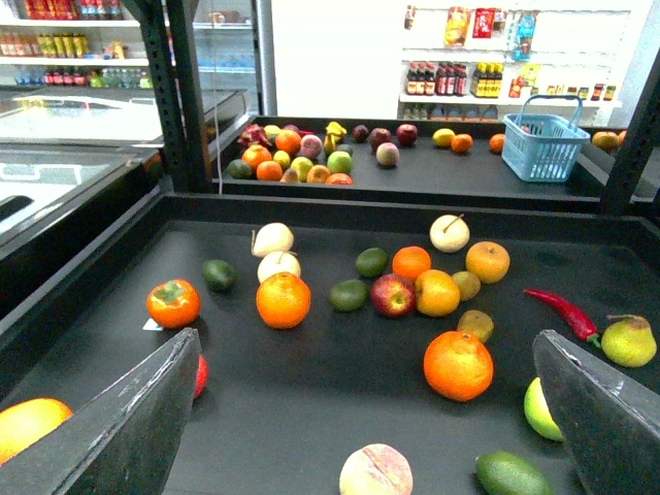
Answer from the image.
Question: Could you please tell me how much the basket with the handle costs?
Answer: I'm sorry, but I can't tell the basket's price from this photo.

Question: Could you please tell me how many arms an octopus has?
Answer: An octopus has eight arms.

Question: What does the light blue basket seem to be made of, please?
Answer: Probably plastic

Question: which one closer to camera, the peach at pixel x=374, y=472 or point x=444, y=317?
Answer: peach at pixel x=374, y=472

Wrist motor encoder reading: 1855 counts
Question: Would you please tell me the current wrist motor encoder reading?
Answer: The wrist motor encoder reads 1855 counts.

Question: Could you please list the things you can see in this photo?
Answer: I can see assorted fruits, a red chili, a light blue basket, shelves of bottles and snack packets, dark display bins, and two dark gripper fingers.

